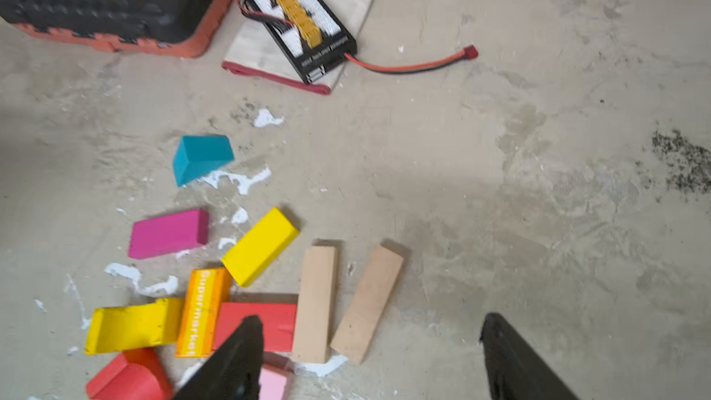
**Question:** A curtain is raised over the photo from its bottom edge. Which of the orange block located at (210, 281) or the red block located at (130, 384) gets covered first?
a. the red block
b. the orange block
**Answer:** a

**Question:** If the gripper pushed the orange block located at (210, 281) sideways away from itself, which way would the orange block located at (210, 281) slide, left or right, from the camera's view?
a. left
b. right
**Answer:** a

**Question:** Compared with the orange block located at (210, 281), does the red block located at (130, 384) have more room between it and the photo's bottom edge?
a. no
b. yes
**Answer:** a

